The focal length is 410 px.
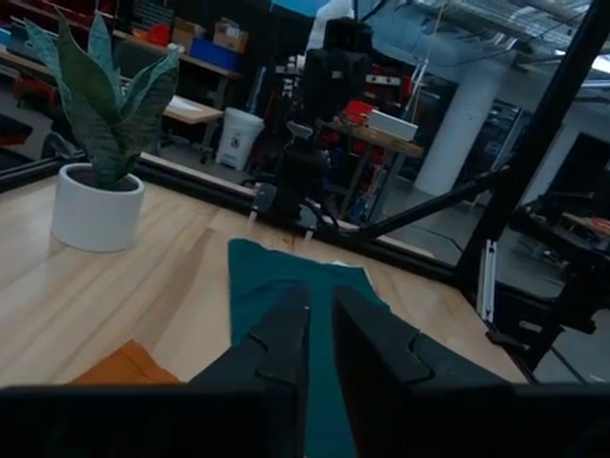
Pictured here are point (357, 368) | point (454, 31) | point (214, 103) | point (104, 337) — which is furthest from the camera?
point (454, 31)

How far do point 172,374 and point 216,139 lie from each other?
4724 millimetres

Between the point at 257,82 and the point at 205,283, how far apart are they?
4.50m

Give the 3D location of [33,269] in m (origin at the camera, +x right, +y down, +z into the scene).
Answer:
(-0.268, 0.040, 0.390)

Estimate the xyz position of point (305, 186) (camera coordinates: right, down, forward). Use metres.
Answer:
(0.000, -0.077, 0.746)

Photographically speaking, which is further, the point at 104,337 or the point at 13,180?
the point at 13,180

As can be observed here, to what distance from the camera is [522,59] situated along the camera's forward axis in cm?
507.5

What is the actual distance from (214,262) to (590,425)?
52.8 cm

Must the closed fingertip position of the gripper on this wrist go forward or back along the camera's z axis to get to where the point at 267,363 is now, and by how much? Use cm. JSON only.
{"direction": "back", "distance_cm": 4.6}

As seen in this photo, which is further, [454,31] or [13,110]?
[454,31]

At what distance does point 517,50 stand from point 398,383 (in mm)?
5989

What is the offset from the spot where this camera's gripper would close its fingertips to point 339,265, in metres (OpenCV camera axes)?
(0.052, 0.039, 0.568)

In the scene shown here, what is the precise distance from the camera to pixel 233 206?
0.76m

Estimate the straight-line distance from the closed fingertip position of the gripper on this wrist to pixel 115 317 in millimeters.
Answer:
321

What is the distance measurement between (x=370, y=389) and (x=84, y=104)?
415mm

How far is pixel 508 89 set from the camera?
516.6 centimetres

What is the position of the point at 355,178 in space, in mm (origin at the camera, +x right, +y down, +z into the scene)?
(412, -417, 3461)

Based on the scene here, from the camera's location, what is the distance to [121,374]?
0.995ft

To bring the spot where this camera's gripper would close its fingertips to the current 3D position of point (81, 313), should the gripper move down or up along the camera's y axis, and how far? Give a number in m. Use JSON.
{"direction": "down", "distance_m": 0.056}

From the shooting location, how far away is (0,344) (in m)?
0.29

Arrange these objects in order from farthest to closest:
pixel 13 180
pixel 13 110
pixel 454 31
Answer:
pixel 454 31, pixel 13 110, pixel 13 180

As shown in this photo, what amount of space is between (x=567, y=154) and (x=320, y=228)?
554.4cm

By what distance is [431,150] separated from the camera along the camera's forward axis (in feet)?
17.52

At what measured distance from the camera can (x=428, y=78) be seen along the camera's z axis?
5.12 metres

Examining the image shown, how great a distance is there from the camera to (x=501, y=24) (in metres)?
4.82

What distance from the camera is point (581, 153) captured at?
519.4cm
